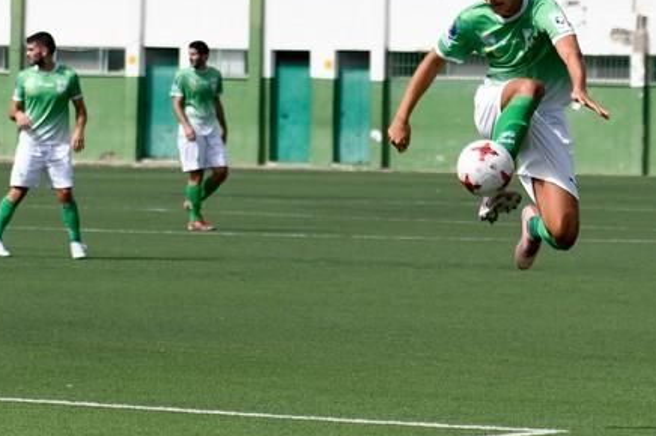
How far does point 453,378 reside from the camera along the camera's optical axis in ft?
52.0

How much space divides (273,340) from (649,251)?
11037 millimetres

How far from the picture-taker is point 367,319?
782 inches

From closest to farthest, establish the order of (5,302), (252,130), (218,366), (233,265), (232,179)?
(218,366), (5,302), (233,265), (232,179), (252,130)

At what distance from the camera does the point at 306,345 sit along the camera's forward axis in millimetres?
17840

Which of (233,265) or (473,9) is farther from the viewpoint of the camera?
(233,265)

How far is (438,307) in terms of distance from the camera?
68.9 ft

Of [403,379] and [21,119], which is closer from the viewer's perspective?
[403,379]

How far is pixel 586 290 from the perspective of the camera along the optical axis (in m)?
22.8

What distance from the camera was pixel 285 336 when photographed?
18485 millimetres

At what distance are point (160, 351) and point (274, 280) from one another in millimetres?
6273

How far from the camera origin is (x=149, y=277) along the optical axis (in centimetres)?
2370

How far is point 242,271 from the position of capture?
969 inches

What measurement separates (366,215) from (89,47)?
1165 inches

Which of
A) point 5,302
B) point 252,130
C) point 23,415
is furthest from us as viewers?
point 252,130

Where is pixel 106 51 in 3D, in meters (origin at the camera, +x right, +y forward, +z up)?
(-5.69, 64.33, 4.27)

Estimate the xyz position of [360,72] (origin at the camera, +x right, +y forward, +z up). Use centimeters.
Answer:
(81, 6233, 362)

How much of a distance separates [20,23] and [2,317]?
45679 millimetres

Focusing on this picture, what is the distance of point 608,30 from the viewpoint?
5943 centimetres

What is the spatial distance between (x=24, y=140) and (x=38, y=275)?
2.52m

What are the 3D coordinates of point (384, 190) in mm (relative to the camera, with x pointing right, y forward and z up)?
(1038, 46049, 512)

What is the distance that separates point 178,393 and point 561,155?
2715mm

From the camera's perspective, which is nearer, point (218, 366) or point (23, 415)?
point (23, 415)
